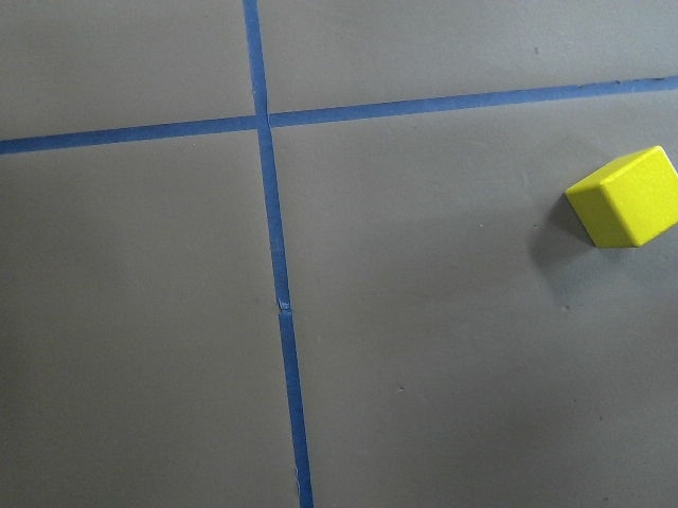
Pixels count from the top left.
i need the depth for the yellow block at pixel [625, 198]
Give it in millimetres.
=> 317 mm
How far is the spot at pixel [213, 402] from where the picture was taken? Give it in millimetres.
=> 350 mm
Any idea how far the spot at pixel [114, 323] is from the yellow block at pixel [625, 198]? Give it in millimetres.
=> 353 mm
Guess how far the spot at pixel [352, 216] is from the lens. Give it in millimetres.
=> 356 mm
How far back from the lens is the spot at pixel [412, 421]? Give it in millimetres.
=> 358 mm
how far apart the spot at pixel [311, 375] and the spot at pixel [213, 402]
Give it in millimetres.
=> 72 mm
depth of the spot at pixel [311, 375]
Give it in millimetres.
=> 354 mm
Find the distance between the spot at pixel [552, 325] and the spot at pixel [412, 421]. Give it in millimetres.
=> 125 mm
